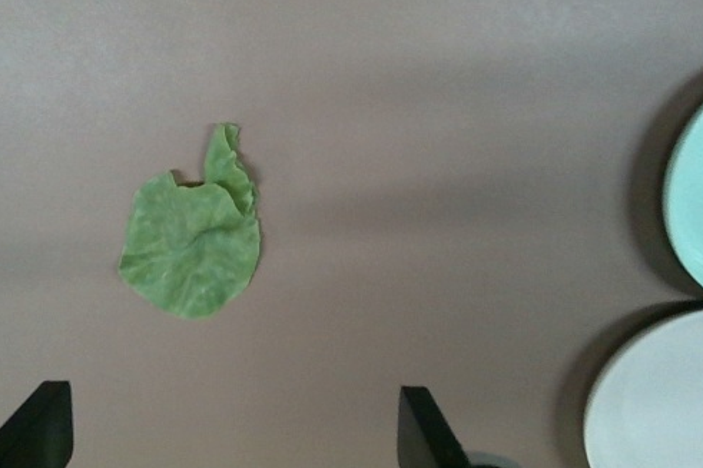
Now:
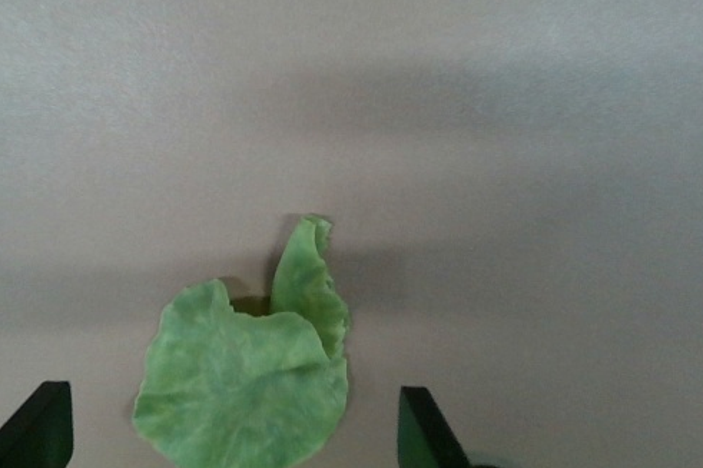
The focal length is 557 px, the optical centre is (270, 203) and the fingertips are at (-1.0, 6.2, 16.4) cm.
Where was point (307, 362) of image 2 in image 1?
[227, 218]
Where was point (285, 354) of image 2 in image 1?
[212, 213]
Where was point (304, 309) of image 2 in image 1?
[222, 182]
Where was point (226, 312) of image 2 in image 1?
[174, 191]
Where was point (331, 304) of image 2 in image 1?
[240, 178]
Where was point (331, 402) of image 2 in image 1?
[248, 249]
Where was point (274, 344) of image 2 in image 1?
[204, 206]
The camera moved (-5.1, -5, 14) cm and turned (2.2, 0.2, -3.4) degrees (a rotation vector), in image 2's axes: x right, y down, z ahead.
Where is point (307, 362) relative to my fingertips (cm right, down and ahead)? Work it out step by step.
In image 1: (227, 218)
Lens distortion: small
Without the rotation = (227, 218) rotated by (-2.2, -0.2, 3.4) degrees = (224, 237)
Disparity in y = 237 - 362 = -125 px
Pixels from centre = 237 - 203 = 34 px
Depth = (focal length × move down - pixels from centre × move ahead) / disparity = (557 × (-5) - 34 × 14) / (-125) = (-2785 - 476) / (-125) = -3261 / (-125) = 26.1 cm
Right of the camera = (x - centre x) × depth / focal length = (307 - 270) × 26.1 / 557 = 1.7 cm
Down from the camera = (y - centre y) × depth / focal length = (362 - 203) × 26.1 / 557 = 7.5 cm
From the fingertips = (right, down, depth) - fingertips = (1.7, 7.5, 26.1) - (-1.0, 6.2, 16.4) = (2.7, 1.3, 9.7) cm
Between the fingers? no
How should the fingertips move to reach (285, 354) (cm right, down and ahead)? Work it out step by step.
In image 1: (212, 213)
Lens distortion: small
Without the rotation = (212, 213) rotated by (-2.2, -0.2, 3.4) degrees = (209, 231)
Disparity in y = 231 - 354 = -123 px
Pixels from centre = 231 - 203 = 28 px
Depth = (focal length × move down - pixels from centre × move ahead) / disparity = (557 × (-5) - 28 × 14) / (-123) = (-2785 - 392) / (-123) = -3177 / (-123) = 25.8 cm
Right of the camera = (x - centre x) × depth / focal length = (285 - 270) × 25.8 / 557 = 0.7 cm
Down from the camera = (y - centre y) × depth / focal length = (354 - 203) × 25.8 / 557 = 7.0 cm
From the fingertips = (right, down, depth) - fingertips = (0.7, 7.0, 25.8) - (-1.0, 6.2, 16.4) = (1.7, 0.8, 9.4) cm
Between the fingers? no
